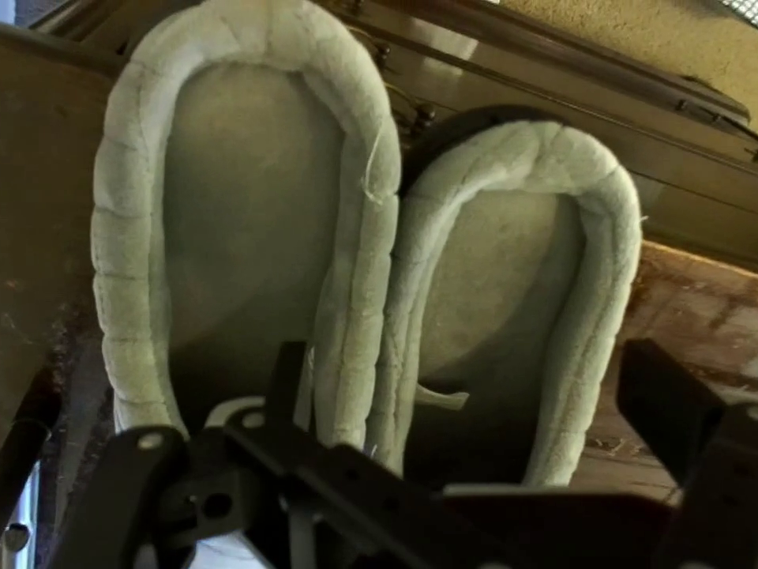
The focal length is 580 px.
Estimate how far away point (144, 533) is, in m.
0.085
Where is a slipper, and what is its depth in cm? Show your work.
Location: (247, 159)
Opposite edges: (94, 206), (394, 228)
Span in the image = √((394 − 94)² + (228 − 206)²) = 301 px
Actual span ≈ 8.3 cm
Distance = focal length × actual span / span in the image = 580 × 8.3 / 301 = 16.0 cm
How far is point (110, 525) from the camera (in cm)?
8.6
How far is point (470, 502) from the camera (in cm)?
9.5
